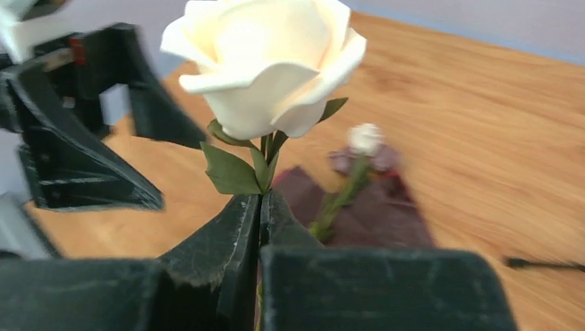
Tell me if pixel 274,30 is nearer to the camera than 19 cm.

Yep

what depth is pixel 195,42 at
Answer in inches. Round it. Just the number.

4

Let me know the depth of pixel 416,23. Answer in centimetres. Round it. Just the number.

72

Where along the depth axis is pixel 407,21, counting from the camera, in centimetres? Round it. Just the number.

74

